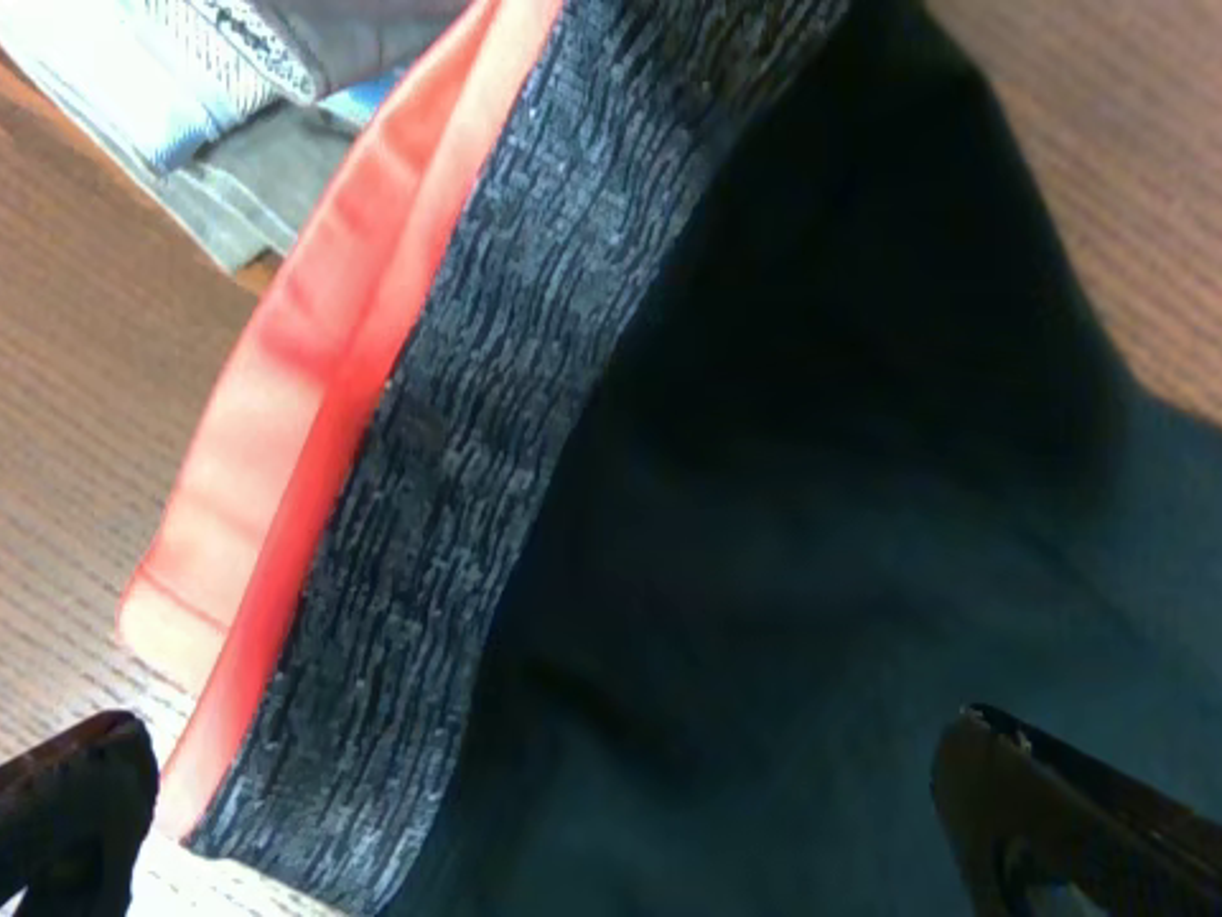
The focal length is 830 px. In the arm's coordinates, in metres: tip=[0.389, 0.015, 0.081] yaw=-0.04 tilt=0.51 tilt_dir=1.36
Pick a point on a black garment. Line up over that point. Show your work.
Black garment: at (889, 520)
Going straight down, the gripper lands at: (505, 629)
Gap right in the picture ≈ 0.089 m
Gap up in the picture ≈ 0.026 m
Picture right, in the arm's axes = (cos(yaw), sin(yaw)) = (cos(-0.04), sin(-0.04)) = (0.999, -0.040)
Picture up, in the arm's axes = (-sin(yaw), cos(yaw)) = (0.040, 0.999)
Move = gap right × picture right + gap up × picture up = 0.089 × (0.999, -0.040) + 0.026 × (0.040, 0.999) = (0.090, 0.022) m
New position = tip + move = (0.389, 0.015) + (0.090, 0.022) = (0.479, 0.037) m
Length of the move = √(0.090² + 0.022²) = 0.093 m
Already lined up (within 0.02 m)? 0.093 ≥ 0.02, so no
